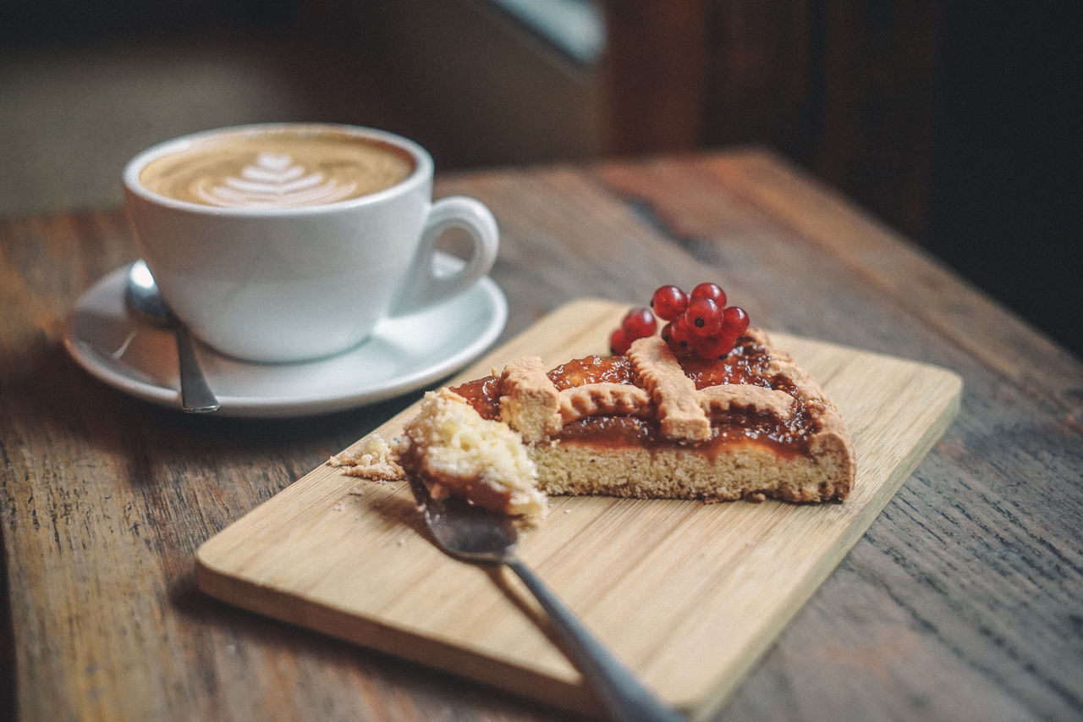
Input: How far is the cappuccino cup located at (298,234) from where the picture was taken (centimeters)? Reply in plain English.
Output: The camera is separated from the cappuccino cup located at (298,234) by 43.4 cm.
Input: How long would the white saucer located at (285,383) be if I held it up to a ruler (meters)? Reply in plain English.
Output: A ruler laid along the white saucer located at (285,383) would read about 0.140 m.
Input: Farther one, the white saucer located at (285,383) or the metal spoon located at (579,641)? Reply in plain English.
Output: Of the white saucer located at (285,383) and the metal spoon located at (579,641), the more distant from the viewpoint is the white saucer.
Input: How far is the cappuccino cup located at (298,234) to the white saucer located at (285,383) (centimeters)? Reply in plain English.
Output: The cappuccino cup located at (298,234) and the white saucer located at (285,383) sit about 5.2 cm from each other.
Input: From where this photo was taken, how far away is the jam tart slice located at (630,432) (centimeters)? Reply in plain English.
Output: The jam tart slice located at (630,432) is at a depth of 39.5 cm.
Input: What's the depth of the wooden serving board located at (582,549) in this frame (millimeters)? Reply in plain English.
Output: In this image, the depth of the wooden serving board located at (582,549) is roughly 369 mm.
